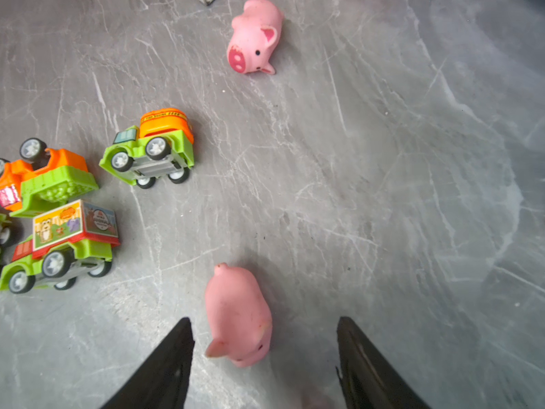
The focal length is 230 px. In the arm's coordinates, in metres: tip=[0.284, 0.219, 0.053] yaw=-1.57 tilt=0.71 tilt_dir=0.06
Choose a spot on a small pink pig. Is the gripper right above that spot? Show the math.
Small pink pig: pixel (239, 317)
Where the gripper would land: (269, 319)
Offset right in the image ≈ -0.014 m
Offset up in the image ≈ 0.001 m
Image right, in the arm's axes = (cos(yaw), sin(yaw)) = (cos(-1.57), sin(-1.57)) = (0.001, -1.000)
Image up, in the arm's axes = (-sin(yaw), cos(yaw)) = (1.000, 0.001)
Move = offset right × image right + offset up × image up = -0.014 × (0.001, -1.000) + 0.001 × (1.000, 0.001) = (0.001, 0.014) m
Target = tip + move = (0.284, 0.219) + (0.001, 0.014) = (0.285, 0.233) m
Length of the move = √(0.001² + 0.014²) = 0.014 m
Lined up (within 0.02 m)? 0.014 < 0.02, so yes
